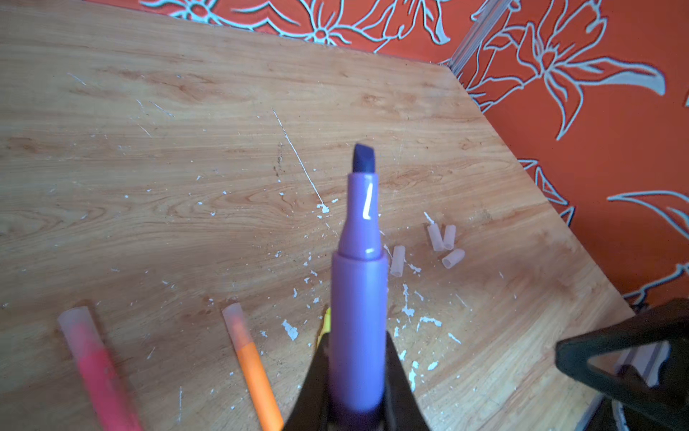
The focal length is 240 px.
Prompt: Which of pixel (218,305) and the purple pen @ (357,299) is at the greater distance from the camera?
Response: pixel (218,305)

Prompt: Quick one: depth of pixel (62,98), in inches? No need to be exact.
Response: 10 in

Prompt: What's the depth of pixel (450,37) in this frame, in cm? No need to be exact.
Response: 68 cm

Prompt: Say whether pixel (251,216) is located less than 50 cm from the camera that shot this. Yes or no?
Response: yes

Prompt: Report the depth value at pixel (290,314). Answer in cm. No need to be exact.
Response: 24 cm

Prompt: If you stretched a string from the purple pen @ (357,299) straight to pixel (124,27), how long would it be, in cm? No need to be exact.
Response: 50 cm

